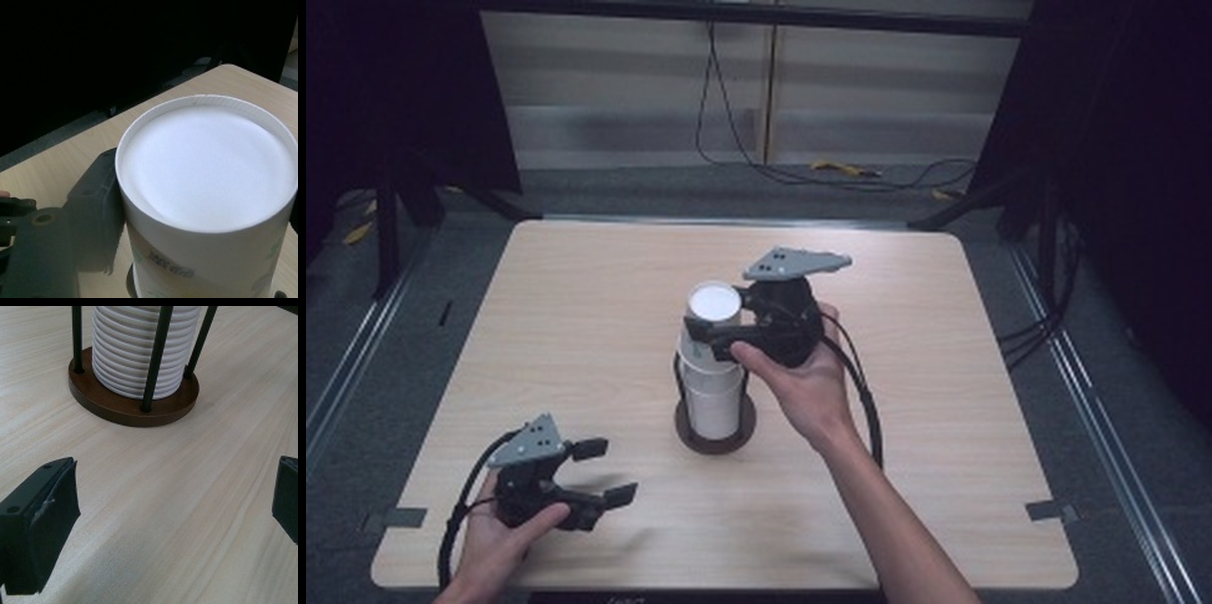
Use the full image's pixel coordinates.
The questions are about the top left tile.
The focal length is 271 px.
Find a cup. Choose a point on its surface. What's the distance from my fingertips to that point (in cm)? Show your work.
Where the fingertips would meet: pixel (202, 164), depth ≈ 11.2 cm
Cup: pixel (208, 163), depth ≈ 8.3 cm
Ahead = object depth - fingertip depth = 8.3 - 11.2 = -2.9 cm
Right of the fingertips ≈ 0.0 cm
Down from the fingertips ≈ -0.2 cm
Distance = √(ahead² + right² + down²) = √((-2.9)² + 0.0² + (-0.2)²) = 2.9 cm
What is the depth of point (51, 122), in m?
1.02
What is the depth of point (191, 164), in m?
0.08
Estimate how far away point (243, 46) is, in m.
1.33
